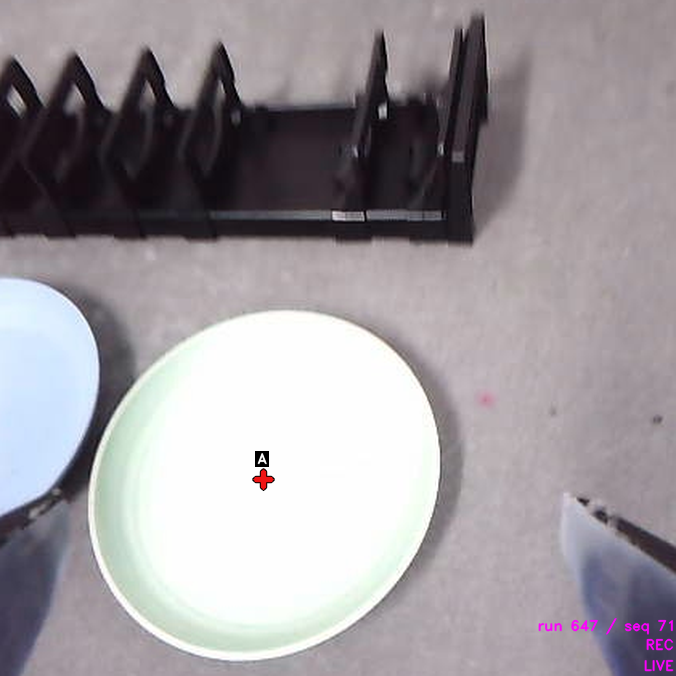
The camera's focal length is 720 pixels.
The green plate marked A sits 29.5 cm from the gripper's fingertips.
